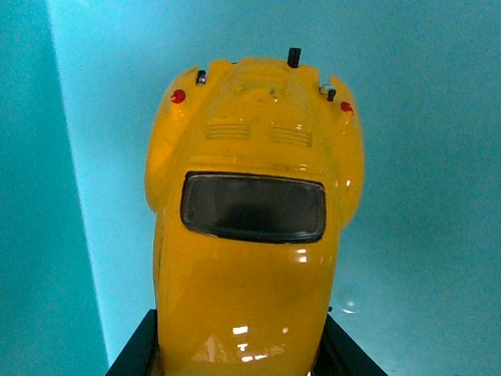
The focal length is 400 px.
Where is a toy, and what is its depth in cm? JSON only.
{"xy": [255, 176], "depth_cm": 7.4}
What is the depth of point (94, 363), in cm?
17.2
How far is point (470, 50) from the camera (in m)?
0.137
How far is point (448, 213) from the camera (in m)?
0.143
